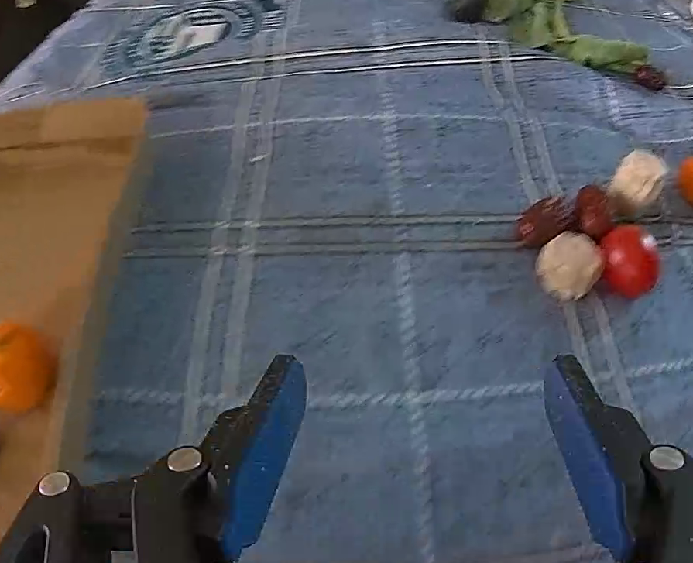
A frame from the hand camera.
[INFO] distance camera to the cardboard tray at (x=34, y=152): 234 mm
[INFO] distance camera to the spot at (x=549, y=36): 314 mm
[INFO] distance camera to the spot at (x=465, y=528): 143 mm
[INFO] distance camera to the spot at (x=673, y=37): 346 mm
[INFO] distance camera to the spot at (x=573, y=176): 234 mm
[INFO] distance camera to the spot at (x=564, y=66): 273 mm
